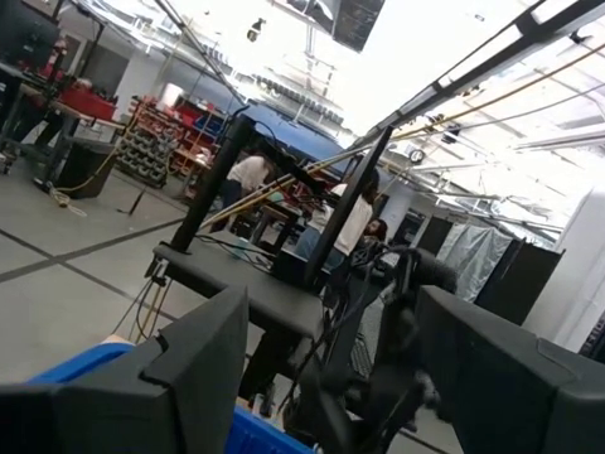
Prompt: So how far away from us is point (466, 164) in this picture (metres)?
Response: The camera is 4.80 meters from point (466, 164).

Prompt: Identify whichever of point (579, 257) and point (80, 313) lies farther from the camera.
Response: Point (579, 257), it's more distant.

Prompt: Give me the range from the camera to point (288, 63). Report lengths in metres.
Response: About 4.87 meters.

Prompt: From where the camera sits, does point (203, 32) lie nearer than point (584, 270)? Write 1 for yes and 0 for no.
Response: 0

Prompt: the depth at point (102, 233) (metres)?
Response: Looks like 3.46 meters.

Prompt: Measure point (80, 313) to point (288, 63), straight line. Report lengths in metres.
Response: Looks like 3.73 meters.

